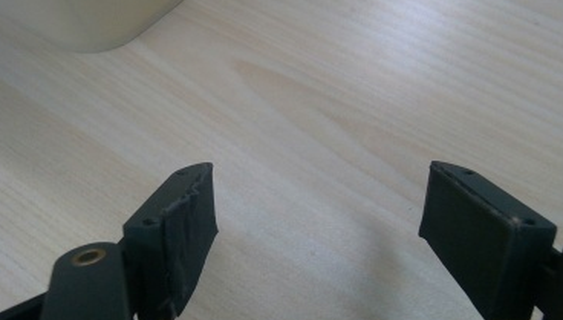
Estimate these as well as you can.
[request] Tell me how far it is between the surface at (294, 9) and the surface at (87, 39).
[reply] 3.9 inches
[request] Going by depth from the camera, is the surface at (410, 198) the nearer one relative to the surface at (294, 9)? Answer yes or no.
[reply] yes
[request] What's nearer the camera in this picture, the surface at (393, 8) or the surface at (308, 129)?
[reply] the surface at (308, 129)
